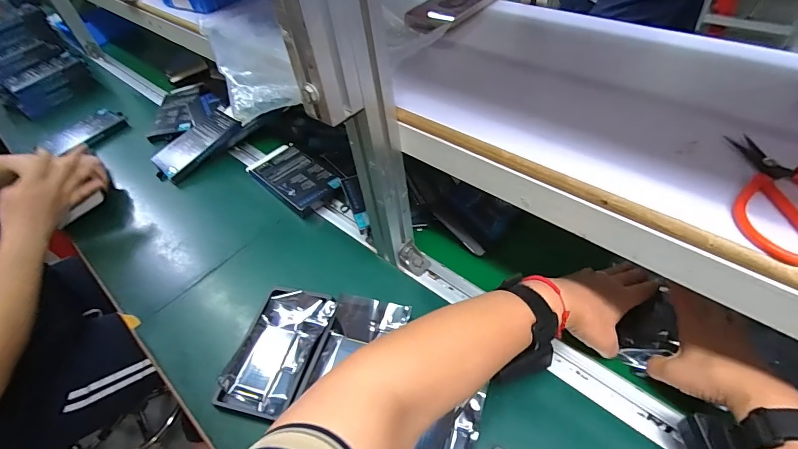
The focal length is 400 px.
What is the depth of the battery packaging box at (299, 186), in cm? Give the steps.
Edges: (267, 154), (324, 201)
True size ≈ 13.0 cm
Apparent size = sqrt((324 - 267)^2 + (201 - 154)^2) = 74 px
Distance = focal length * true size / apparent size = 400 * 13.0 / 74 = 70.3 cm
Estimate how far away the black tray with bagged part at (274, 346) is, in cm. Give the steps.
Edges: (304, 290), (242, 413)
True size ≈ 16.7 cm
Apparent size = sqrt((304 - 242)^2 + (413 - 290)^2) = 138 px
Distance = focal length * true size / apparent size = 400 * 16.7 / 138 = 48.4 cm
